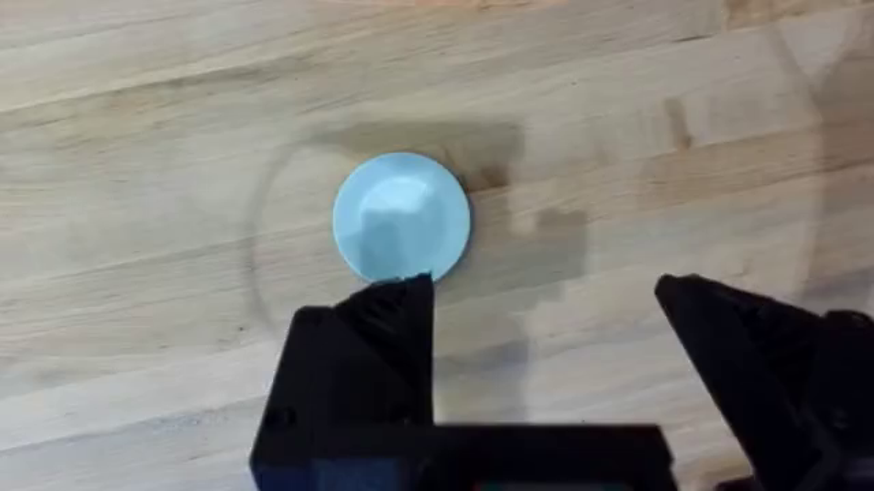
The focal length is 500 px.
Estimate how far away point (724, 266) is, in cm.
44.6
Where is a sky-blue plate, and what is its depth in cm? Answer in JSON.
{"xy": [403, 217], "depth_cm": 42.2}
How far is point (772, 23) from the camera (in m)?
0.42
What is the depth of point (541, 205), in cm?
43.1
